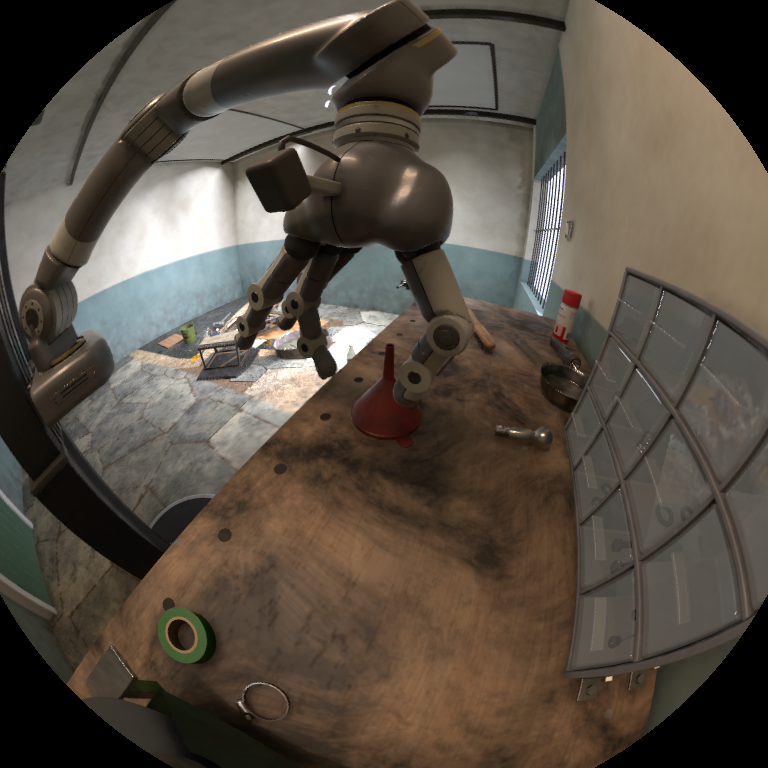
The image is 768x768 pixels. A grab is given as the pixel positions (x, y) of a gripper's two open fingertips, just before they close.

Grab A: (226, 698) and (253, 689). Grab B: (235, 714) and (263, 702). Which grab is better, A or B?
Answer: B

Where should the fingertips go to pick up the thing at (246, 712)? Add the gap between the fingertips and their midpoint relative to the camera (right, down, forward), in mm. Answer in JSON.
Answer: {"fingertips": [[234, 711], [262, 702]], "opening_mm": 34, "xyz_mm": [-119, 283, 76]}

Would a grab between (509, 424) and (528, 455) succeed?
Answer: Yes

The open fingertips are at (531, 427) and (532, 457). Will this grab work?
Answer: Yes

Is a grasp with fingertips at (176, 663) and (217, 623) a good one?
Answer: Yes

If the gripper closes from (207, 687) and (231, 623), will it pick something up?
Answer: No

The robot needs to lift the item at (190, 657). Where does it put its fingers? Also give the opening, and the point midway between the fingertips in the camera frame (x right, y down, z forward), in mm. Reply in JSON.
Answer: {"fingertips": [[190, 601], [190, 672]], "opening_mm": 83, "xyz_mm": [-191, 249, 119]}

